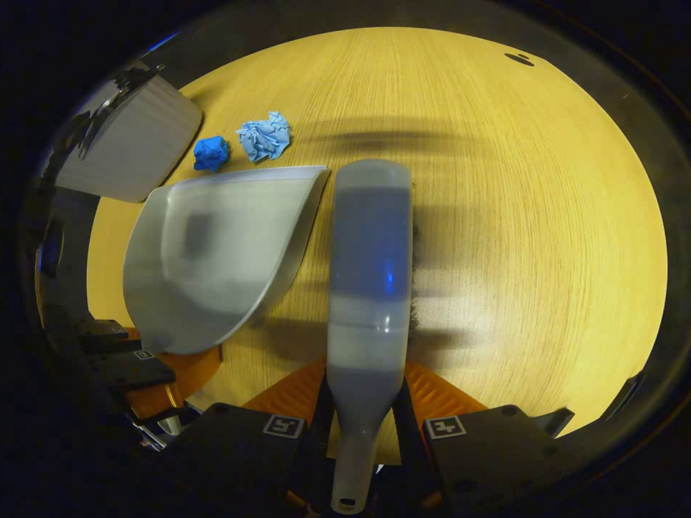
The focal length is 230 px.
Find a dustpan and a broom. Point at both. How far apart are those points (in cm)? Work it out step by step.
Dustpan: pixel (216, 252), depth ≈ 16.1 cm
Broom: pixel (369, 273), depth ≈ 9.6 cm
Difference in the image plane ≈ 12.2 cm
Depth difference = 16.1 − 9.6 = 6.5 cm
Straight-line distance = √(difference in the image plane² + depth difference²) = √(12.2² + 6.5²) = 13.8 cm
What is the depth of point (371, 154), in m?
0.15
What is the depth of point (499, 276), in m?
0.13
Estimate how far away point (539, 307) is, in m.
0.13
